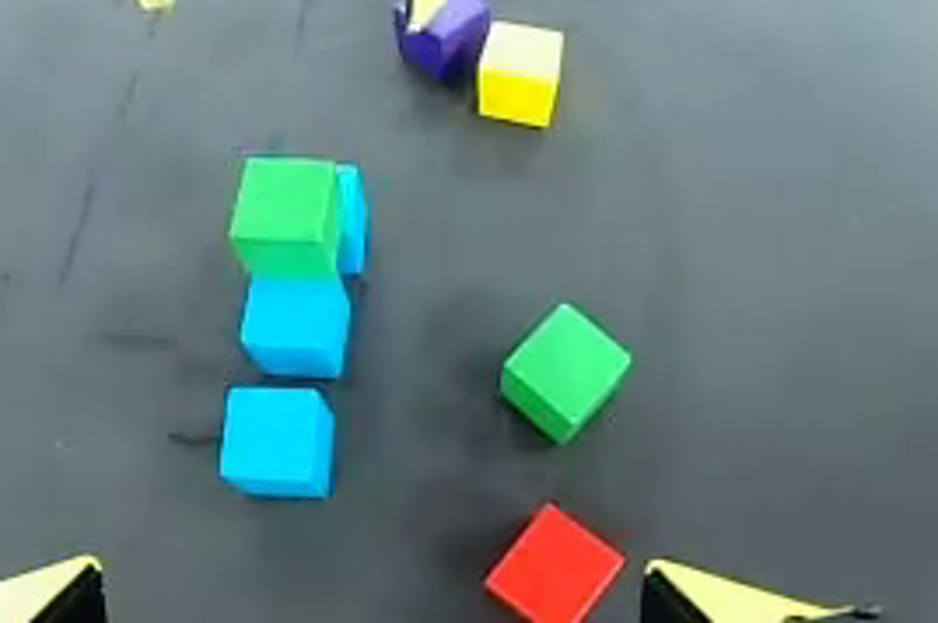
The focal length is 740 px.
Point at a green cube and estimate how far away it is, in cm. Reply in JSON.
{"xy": [565, 372], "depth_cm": 22.6}
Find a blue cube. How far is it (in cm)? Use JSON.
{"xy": [278, 446], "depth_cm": 22.7}
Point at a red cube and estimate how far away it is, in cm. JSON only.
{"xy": [558, 568], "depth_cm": 20.1}
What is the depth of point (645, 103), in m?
0.30
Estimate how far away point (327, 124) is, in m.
0.32
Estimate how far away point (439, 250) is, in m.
0.28
